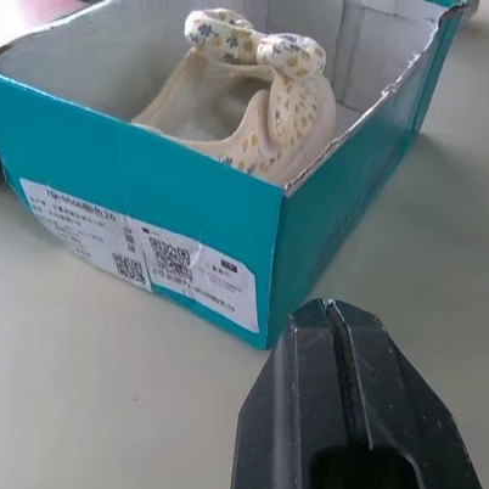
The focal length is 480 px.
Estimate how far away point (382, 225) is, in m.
0.258
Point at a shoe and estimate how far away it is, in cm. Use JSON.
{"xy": [253, 121], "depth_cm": 21.7}
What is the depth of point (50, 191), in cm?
19.0
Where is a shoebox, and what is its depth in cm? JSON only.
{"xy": [229, 243], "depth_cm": 16.2}
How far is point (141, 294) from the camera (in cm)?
21.5
